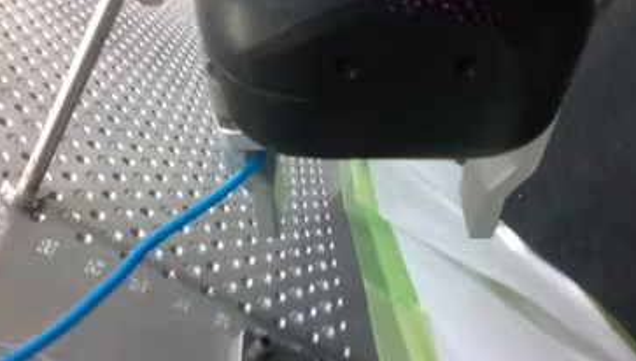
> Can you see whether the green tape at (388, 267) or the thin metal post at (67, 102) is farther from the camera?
green tape
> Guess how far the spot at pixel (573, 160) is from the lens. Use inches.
29.8
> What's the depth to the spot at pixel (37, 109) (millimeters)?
299
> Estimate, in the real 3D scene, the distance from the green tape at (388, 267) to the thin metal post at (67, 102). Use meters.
0.252
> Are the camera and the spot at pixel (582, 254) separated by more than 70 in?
nope
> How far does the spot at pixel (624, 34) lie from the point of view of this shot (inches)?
30.1
